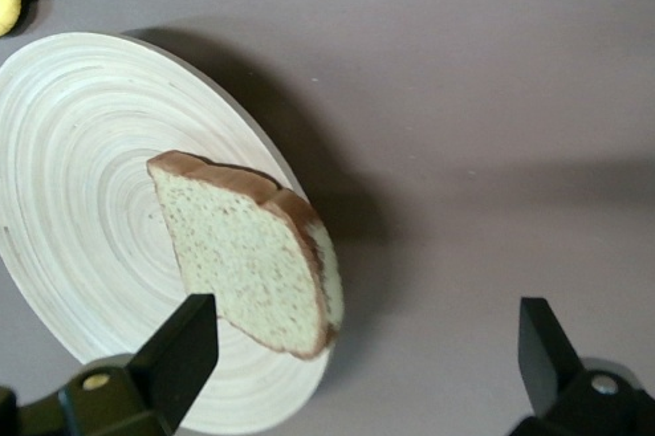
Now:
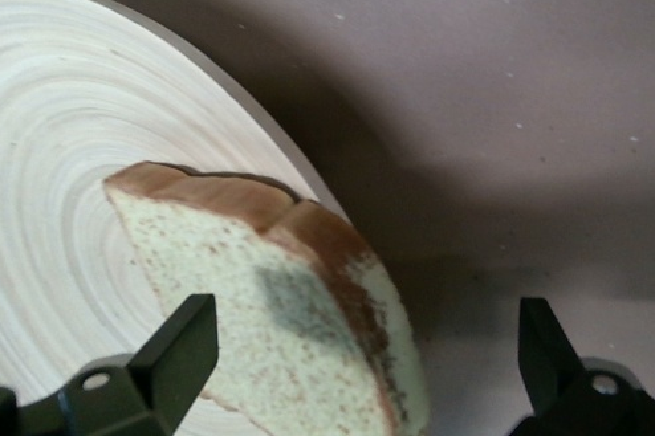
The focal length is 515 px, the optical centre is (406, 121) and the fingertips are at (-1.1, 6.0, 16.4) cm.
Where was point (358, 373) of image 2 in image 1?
[306, 284]
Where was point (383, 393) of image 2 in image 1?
[319, 295]
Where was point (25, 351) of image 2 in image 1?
[54, 275]
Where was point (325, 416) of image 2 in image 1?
[283, 313]
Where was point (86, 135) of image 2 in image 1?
[133, 128]
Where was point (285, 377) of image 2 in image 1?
[261, 289]
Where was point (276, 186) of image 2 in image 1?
[267, 177]
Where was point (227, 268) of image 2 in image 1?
[233, 223]
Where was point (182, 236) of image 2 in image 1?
[203, 202]
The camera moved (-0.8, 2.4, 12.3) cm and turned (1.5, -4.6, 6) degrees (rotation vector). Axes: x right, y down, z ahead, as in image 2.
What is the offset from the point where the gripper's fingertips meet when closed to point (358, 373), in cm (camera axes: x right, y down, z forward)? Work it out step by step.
Match in image 1: (306, 284)
Lens distortion: small
With the camera's turn undone = (306, 284) rotated by (-1.5, 4.6, -6) degrees = (366, 304)
Disparity in y = 304 - 373 = -69 px
Pixels from centre = 304 - 121 = 183 px
Depth = (focal length × move down - pixels from centre × move ahead) / disparity = (515 × 2.4 - 183 × 12.3) / (-69) = (1236 - 2250.9) / (-69) = -1014.9 / (-69) = 14.7 cm
Right of the camera = (x - centre x) × depth / focal length = (358 - 406) × 14.7 / 515 = -1.4 cm
Down from the camera = (y - centre y) × depth / focal length = (373 - 121) × 14.7 / 515 = 7.2 cm
From the fingertips = (right, down, depth) - fingertips = (-1.4, 7.2, 14.7) - (-1.1, 6.0, 16.4) = (-0.3, 1.2, -1.7) cm
Between the fingers? maybe
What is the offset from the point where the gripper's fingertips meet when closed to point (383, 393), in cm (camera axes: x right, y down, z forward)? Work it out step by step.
Match in image 1: (319, 295)
Lens distortion: small
With the camera's turn undone = (319, 295) rotated by (-1.5, 4.6, -6) degrees = (380, 315)
Disparity in y = 315 - 393 = -78 px
Pixels from centre = 315 - 121 = 194 px
Depth = (focal length × move down - pixels from centre × move ahead) / disparity = (515 × 2.4 - 194 × 12.3) / (-78) = (1236 - 2386.2) / (-78) = -1150.2 / (-78) = 14.7 cm
Right of the camera = (x - centre x) × depth / focal length = (383 - 406) × 14.7 / 515 = -0.7 cm
Down from the camera = (y - centre y) × depth / focal length = (393 - 121) × 14.7 / 515 = 7.8 cm
From the fingertips = (right, down, depth) - fingertips = (-0.7, 7.8, 14.7) - (-1.1, 6.0, 16.4) = (0.4, 1.8, -1.7) cm
Between the fingers? maybe
